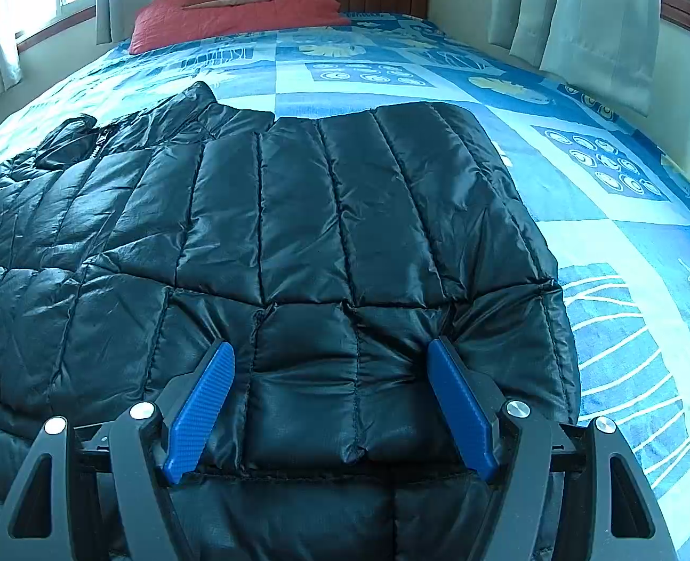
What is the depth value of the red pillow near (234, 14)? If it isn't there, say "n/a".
81.1 cm
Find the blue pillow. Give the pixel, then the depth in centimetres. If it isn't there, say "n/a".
n/a
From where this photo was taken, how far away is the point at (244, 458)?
9.1 cm
